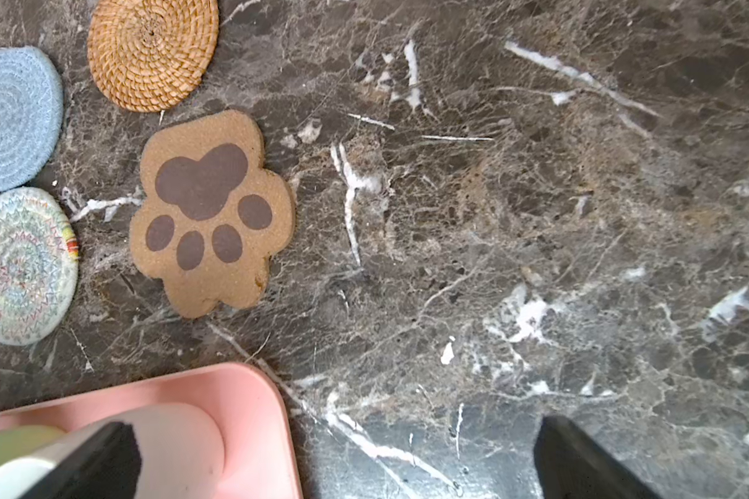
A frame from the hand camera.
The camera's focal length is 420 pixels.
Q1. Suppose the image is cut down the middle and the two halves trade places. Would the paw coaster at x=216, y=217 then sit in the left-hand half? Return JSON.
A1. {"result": "no"}

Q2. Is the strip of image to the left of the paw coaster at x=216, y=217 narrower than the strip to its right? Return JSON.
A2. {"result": "yes"}

